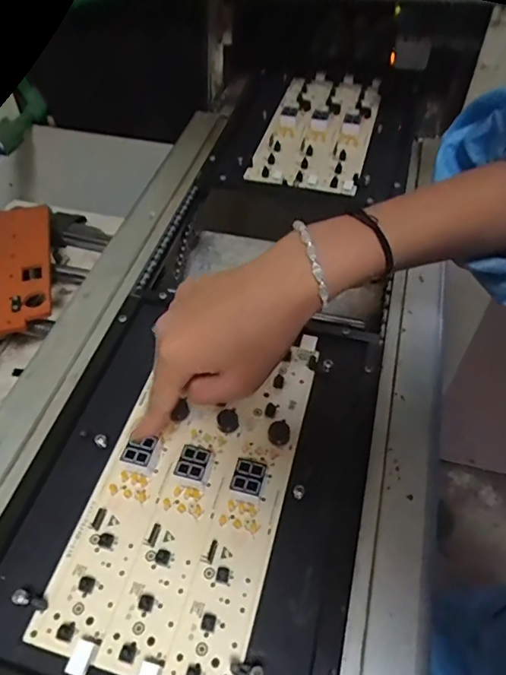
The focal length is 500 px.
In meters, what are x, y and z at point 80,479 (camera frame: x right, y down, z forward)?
(-0.125, 0.102, 0.362)

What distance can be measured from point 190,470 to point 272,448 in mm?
64

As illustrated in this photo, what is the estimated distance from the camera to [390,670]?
0.282 metres

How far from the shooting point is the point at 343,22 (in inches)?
28.47

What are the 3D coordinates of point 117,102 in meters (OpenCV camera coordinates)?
(-0.215, -0.372, 0.794)

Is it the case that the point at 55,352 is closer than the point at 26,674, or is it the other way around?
the point at 26,674

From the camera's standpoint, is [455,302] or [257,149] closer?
[455,302]

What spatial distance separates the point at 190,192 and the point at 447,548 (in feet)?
2.954

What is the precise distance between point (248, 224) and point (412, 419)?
1.274ft

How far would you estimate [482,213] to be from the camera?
0.302 meters

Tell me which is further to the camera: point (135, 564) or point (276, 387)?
point (276, 387)

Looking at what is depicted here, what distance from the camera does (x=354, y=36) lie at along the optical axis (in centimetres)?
71.2

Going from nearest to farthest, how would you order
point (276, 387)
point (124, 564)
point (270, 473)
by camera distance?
point (124, 564), point (270, 473), point (276, 387)

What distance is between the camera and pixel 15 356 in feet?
1.848

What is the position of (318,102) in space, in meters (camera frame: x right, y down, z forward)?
(0.088, -0.315, 0.673)

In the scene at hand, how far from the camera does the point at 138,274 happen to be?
1.630ft

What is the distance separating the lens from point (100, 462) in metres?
0.370

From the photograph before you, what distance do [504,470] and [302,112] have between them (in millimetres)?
917

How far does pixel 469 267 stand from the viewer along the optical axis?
35.4 cm

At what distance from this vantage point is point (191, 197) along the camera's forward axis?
0.578 meters

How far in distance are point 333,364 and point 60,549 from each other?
0.240 m

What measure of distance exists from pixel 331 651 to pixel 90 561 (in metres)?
0.161

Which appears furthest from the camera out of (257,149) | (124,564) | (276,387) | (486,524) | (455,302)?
(486,524)
